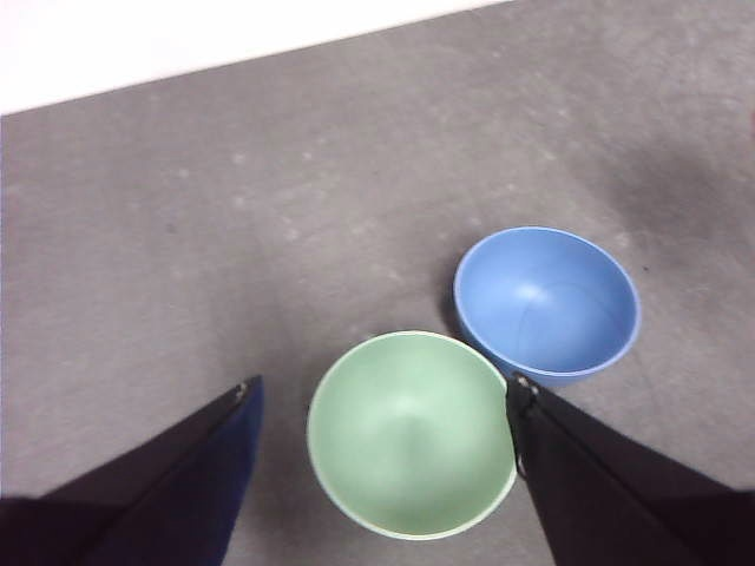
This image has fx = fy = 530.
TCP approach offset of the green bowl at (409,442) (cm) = 25.2
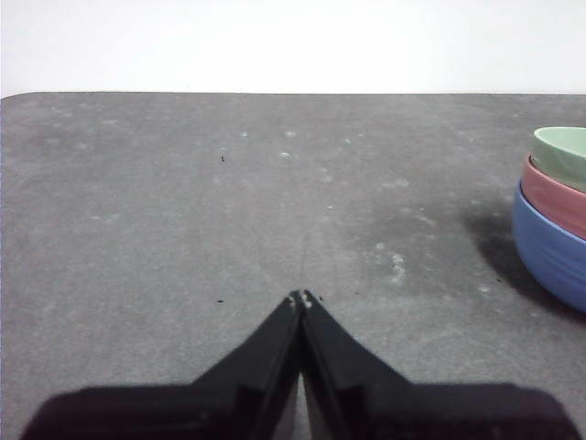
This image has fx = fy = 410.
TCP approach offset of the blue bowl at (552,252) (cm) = 12.7
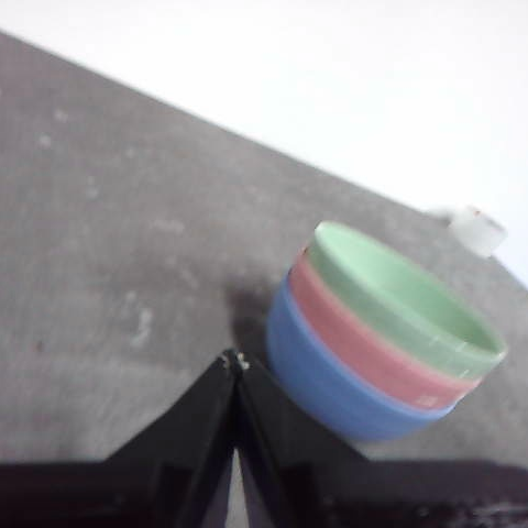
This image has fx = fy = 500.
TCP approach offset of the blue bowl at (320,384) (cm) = 14.8
